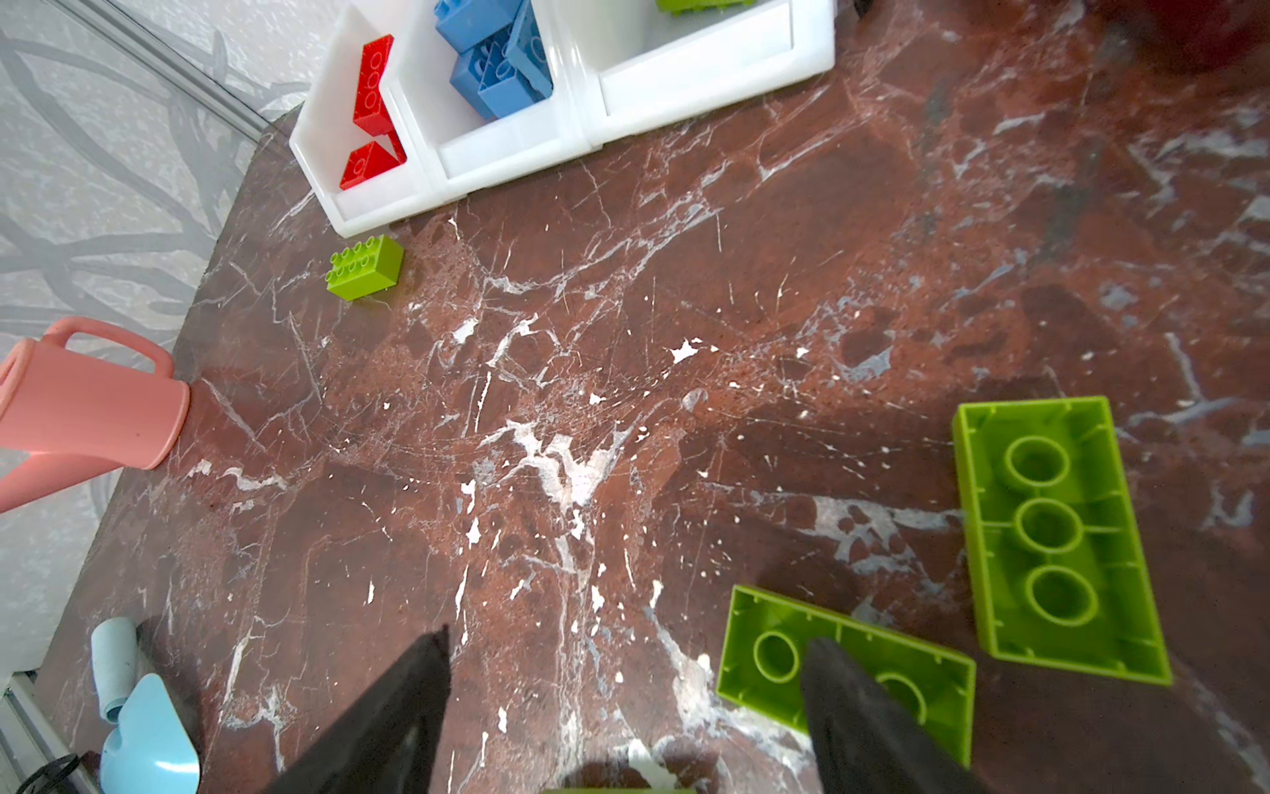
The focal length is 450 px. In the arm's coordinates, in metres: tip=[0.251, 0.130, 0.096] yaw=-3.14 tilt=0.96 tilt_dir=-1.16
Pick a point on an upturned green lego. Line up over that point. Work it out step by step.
Upturned green lego: pixel (769, 654)
Spot straight below the gripper: (730, 629)
Offset right in the picture ≈ 0.017 m
Offset up in the picture ≈ -0.005 m
Picture right, in the arm's axes = (cos(yaw), sin(yaw)) = (cos(-3.14), sin(-3.14)) = (-1.000, -0.002)
Picture up, in the arm's axes = (-sin(yaw), cos(yaw)) = (0.002, -1.000)
Move = offset right × picture right + offset up × picture up = 0.017 × (-1.000, -0.002) + (-0.005) × (0.002, -1.000) = (-0.017, 0.005) m
Goal = tip + move = (0.251, 0.130) + (-0.017, 0.005) = (0.234, 0.135) m
Length of the move = √((-0.017)² + 0.005²) = 0.018 m
Lined up already (within 0.02 m)? 0.018 < 0.02, so yes
